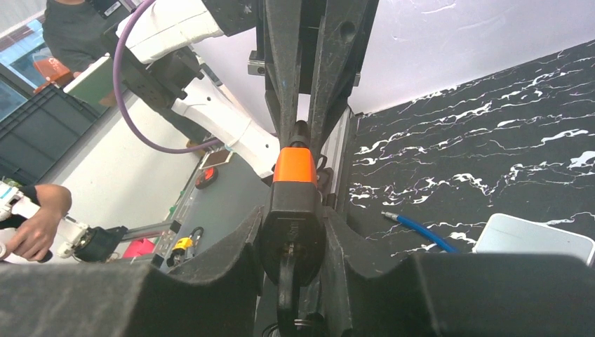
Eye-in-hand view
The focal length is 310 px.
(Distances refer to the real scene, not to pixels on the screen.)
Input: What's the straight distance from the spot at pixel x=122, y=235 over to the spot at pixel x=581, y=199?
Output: About 45.3 inches
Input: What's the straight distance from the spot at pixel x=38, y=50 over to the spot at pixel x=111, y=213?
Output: About 49.3 inches
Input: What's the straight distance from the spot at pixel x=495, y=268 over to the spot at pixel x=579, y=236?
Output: About 16.6 inches
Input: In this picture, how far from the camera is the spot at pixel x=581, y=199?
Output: About 14.8 inches
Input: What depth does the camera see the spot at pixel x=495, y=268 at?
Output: About 1.3 inches
